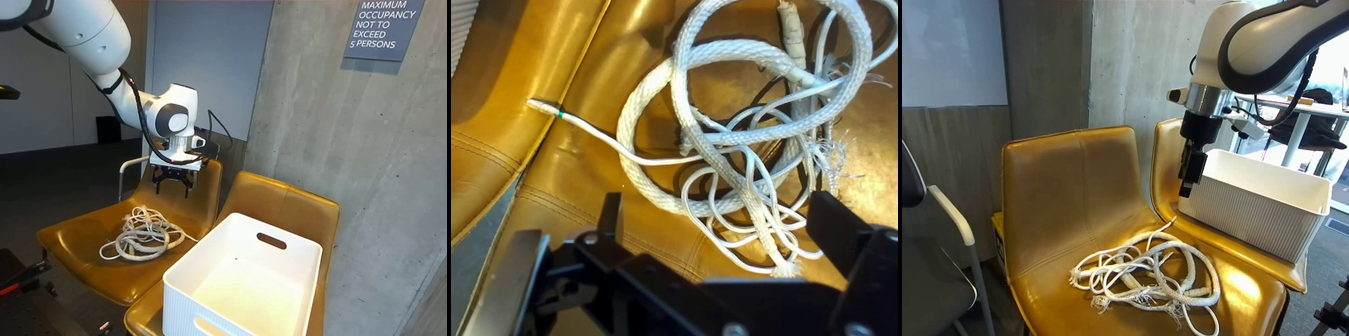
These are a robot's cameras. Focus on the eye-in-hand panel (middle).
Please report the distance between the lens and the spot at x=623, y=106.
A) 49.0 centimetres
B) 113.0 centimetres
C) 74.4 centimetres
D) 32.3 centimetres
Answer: D
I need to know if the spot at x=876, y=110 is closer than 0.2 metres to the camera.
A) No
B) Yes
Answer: A
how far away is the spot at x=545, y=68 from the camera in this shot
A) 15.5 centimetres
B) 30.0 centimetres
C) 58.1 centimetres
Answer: B
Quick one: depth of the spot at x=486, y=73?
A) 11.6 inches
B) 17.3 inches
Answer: A
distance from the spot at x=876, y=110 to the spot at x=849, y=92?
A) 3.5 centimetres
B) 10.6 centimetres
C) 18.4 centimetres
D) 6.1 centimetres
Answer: D
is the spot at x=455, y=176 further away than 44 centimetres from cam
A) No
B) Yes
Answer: A
